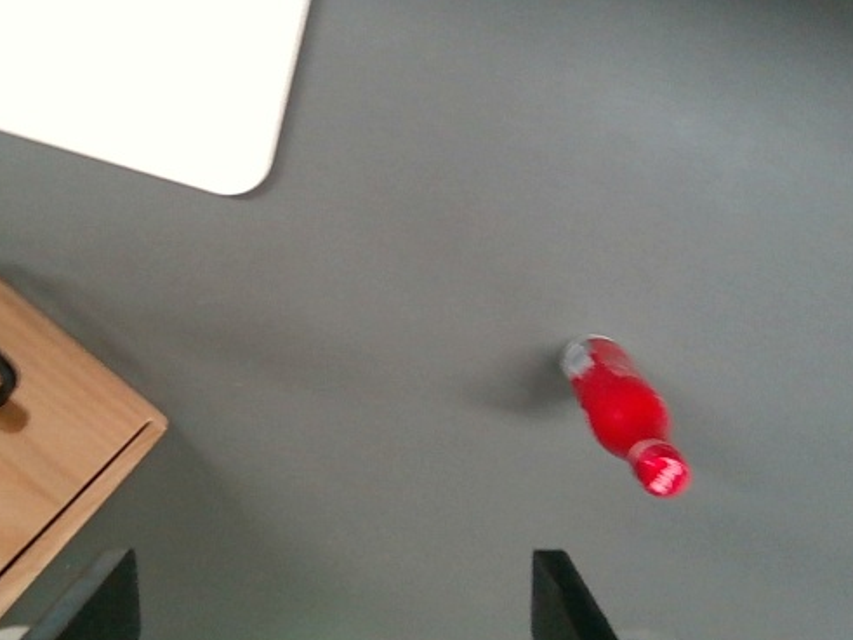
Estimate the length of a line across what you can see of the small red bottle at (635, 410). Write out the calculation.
True span ~ 5.1 cm
Opposite edges: (597, 439), (657, 394)
Span in the image = sqrt((657 - 597)**2 + (439 - 394)**2) = 75 px
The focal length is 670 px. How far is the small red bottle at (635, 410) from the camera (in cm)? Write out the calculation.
Depth = focal length * true span / span in the image = 670 * 5.1 / 75 = 45.6 cm
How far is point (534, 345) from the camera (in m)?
0.56
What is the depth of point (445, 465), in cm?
60.5
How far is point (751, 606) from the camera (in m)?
0.63
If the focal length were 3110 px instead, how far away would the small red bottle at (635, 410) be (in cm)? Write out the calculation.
Depth = focal length * true span / span in the image = 3110 * 5.1 / 75 = 211.5 cm
